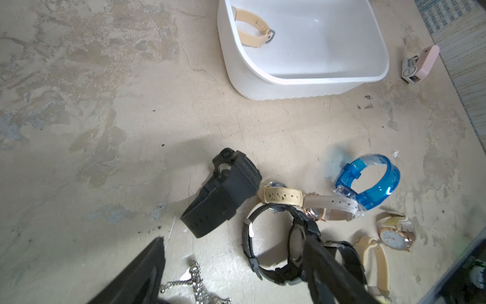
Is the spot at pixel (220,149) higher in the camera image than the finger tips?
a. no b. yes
b. yes
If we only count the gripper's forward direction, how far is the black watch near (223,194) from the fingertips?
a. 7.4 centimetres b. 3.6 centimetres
b. 3.6 centimetres
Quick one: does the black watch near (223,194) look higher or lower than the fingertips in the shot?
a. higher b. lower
a. higher
